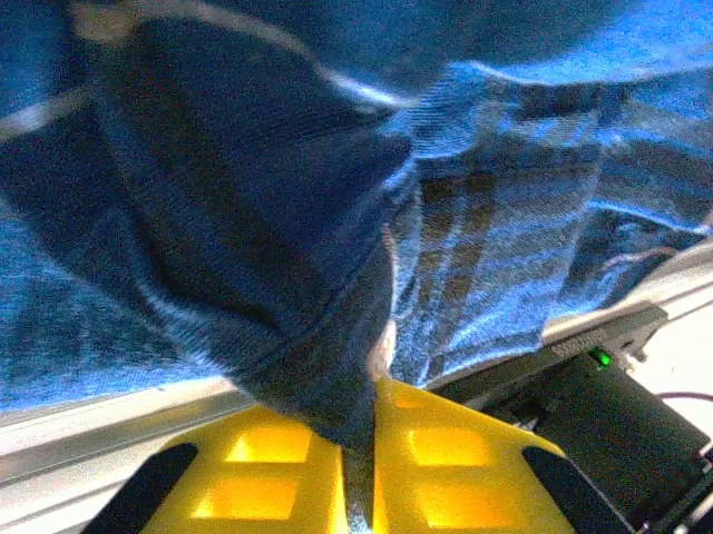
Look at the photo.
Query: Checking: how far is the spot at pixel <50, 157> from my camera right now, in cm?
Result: 5.1 centimeters.
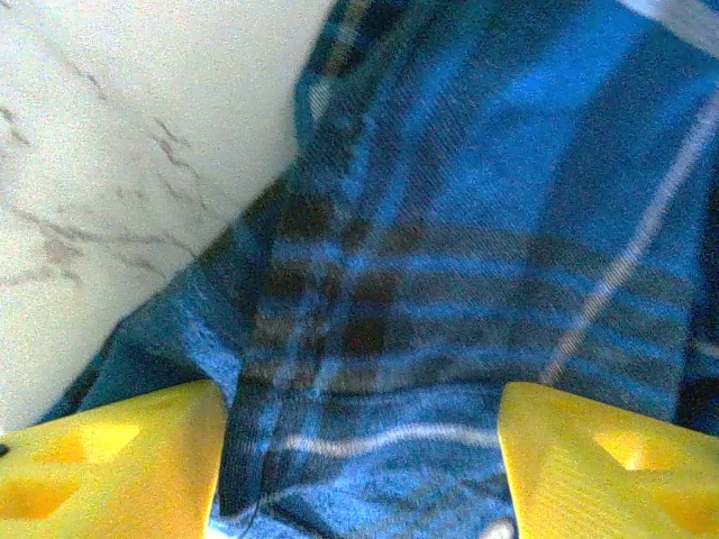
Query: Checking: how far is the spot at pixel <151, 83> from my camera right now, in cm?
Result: 7.5 centimeters.
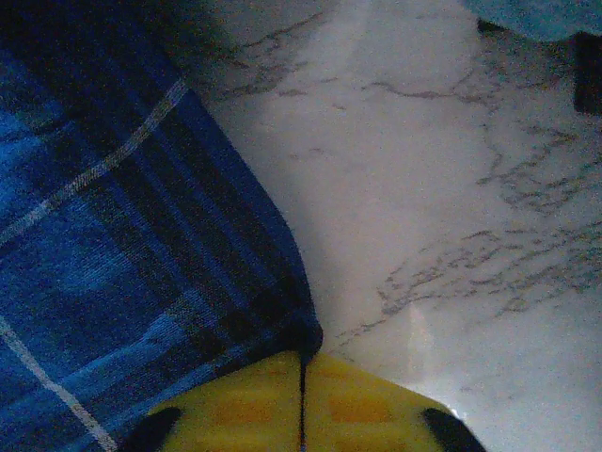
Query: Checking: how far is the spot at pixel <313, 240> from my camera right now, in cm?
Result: 8.8 centimeters.
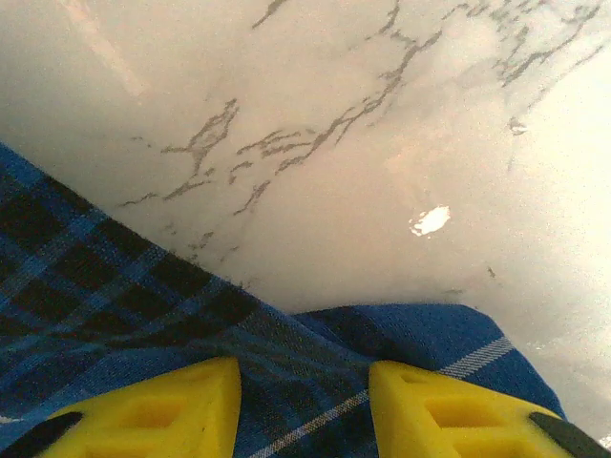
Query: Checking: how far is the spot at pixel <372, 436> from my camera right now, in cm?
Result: 9.4 centimeters.
